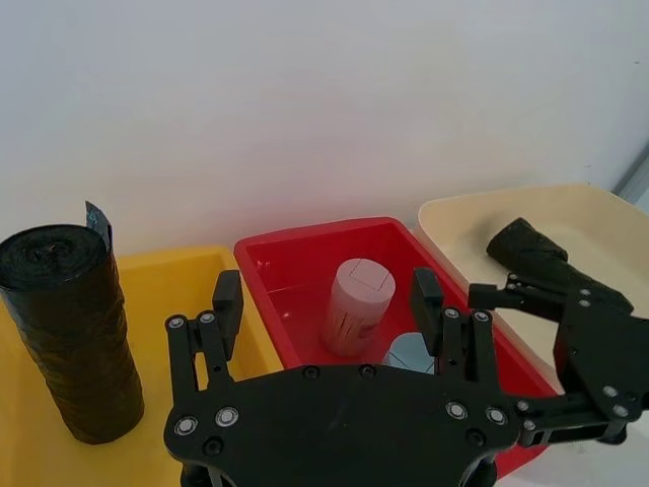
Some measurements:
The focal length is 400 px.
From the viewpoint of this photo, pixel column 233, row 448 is 10 cm away.
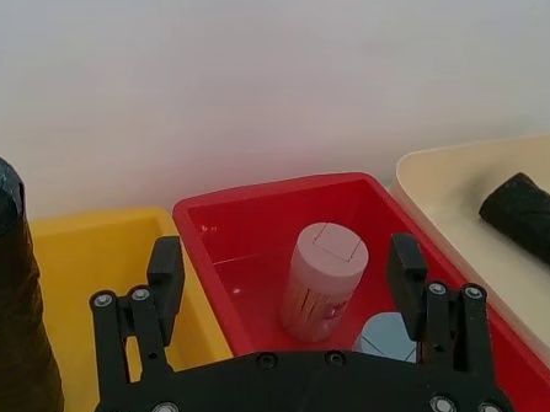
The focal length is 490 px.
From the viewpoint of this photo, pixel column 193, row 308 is 29 cm away.
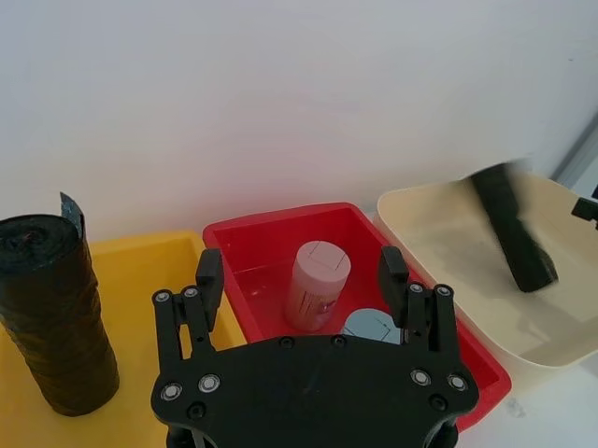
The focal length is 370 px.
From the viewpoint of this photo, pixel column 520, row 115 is 57 cm away.
